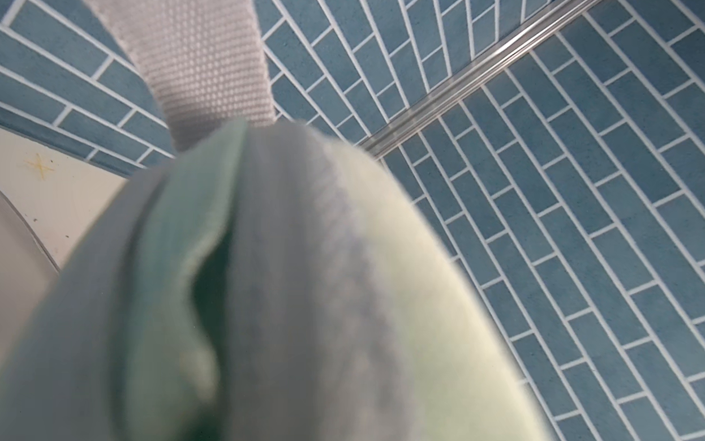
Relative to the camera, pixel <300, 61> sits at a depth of 540 millimeters.
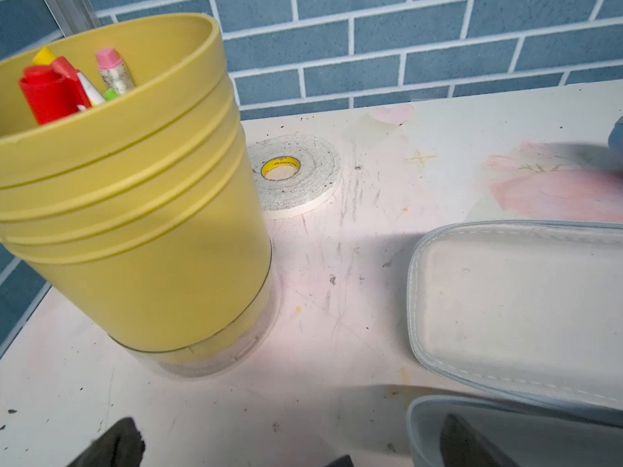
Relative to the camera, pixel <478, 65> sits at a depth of 380 millimeters.
